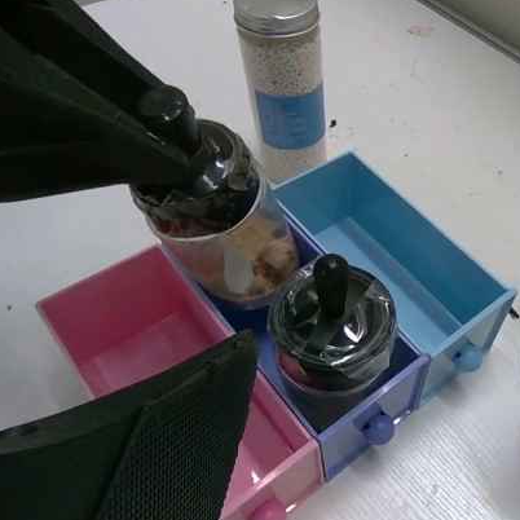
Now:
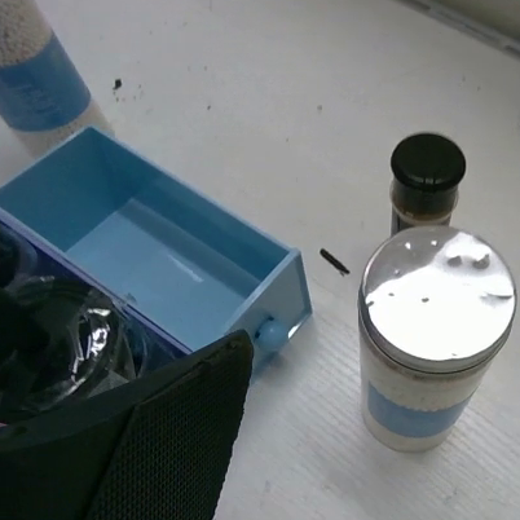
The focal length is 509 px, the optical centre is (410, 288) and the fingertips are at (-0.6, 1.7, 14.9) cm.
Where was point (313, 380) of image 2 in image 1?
[484, 405]
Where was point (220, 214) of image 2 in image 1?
[443, 246]
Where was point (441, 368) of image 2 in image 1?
out of view
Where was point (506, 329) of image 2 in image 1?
out of view
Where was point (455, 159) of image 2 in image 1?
out of view
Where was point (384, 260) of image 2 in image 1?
out of view
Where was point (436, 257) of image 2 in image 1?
out of view
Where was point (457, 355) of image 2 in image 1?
out of view
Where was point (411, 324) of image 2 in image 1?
out of view
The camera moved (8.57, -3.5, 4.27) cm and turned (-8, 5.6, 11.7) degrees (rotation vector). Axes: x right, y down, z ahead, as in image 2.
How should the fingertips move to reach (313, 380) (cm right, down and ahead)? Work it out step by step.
Match in image 1: (484, 405)
Lens distortion: small
Corrected for the turn = (484, 405) rotated by (8, -5.6, -11.7) degrees = (447, 320)
Parallax in x = 447 - 313 = 134 px
Pixels from centre = 447 - 410 = 37 px
Depth = (focal length · move right - pixels from centre · move ahead) / parallax = (509 · 8.57 - 37 · 4.27) / 134 = (4362.13 - 157.99) / 134 = 4204.14 / 134 = 31.4 cm
Right of the camera = (x - centre x) · depth / focal length = (313 - 410) · 31.4 / 509 = -6.0 cm
Down from the camera = (y - centre y) · depth / focal length = (380 - 288) · 31.4 / 509 = 5.7 cm
From the fingertips = (right, down, depth) - fingertips = (-6.0, 5.7, 31.4) - (-0.6, 1.7, 14.9) = (-5.4, 4.0, 16.5) cm
Between the fingers? no
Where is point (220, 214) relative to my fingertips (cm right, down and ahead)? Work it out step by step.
Match in image 1: (443, 246)
Lens distortion: small
Corrected for the turn = (443, 246) rotated by (8, -5.6, -11.7) degrees = (377, 173)
Parallax in x = 377 - 220 = 157 px
Pixels from centre = 377 - 410 = -33 px
Depth = (focal length · move right - pixels from centre · move ahead) / parallax = (509 · 8.57 - (-33) · 4.27) / 157 = (4362.13 - (-140.91)) / 157 = 4503.04 / 157 = 28.7 cm
Right of the camera = (x - centre x) · depth / focal length = (220 - 410) · 28.7 / 509 = -10.7 cm
Down from the camera = (y - centre y) · depth / focal length = (214 - 288) · 28.7 / 509 = -4.2 cm
From the fingertips = (right, down, depth) - fingertips = (-10.7, -4.2, 28.7) - (-0.6, 1.7, 14.9) = (-10.1, -5.9, 13.8) cm
Between the fingers? no
